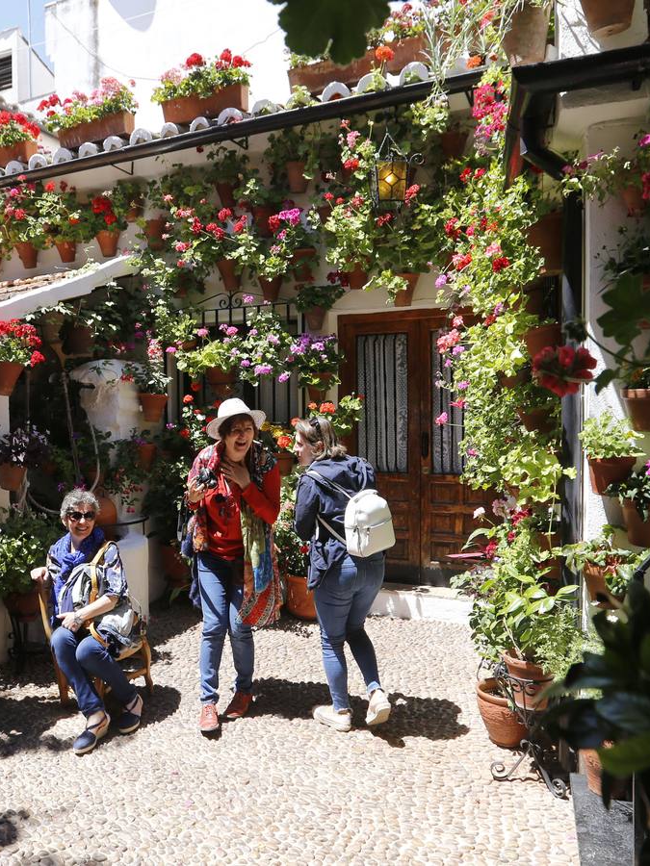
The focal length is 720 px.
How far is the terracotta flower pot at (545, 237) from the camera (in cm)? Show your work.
Edges: (548, 212), (548, 273)
Real size: about 31.9 cm
Size in the image = 273 - 212 = 61 px
Distance = focal length * real size / size in the image = 720 * 31.9 / 61 = 376.5 cm
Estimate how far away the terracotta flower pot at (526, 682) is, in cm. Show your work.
Edges: (526, 660), (526, 710)
Real size: about 24.8 cm
Size in the image = 710 - 660 = 50 px
Distance = focal length * real size / size in the image = 720 * 24.8 / 50 = 357.1 cm
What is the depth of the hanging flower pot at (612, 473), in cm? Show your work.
Edges: (587, 462), (636, 462)
Real size: about 21.9 cm
Size in the image = 636 - 587 = 49 px
Distance = focal length * real size / size in the image = 720 * 21.9 / 49 = 321.8 cm
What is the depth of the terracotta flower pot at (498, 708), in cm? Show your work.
Edges: (485, 677), (513, 748)
Real size: about 41.1 cm
Size in the image = sqrt((513 - 485)^2 + (748 - 677)^2) = 76 px
Distance = focal length * real size / size in the image = 720 * 41.1 / 76 = 389.4 cm
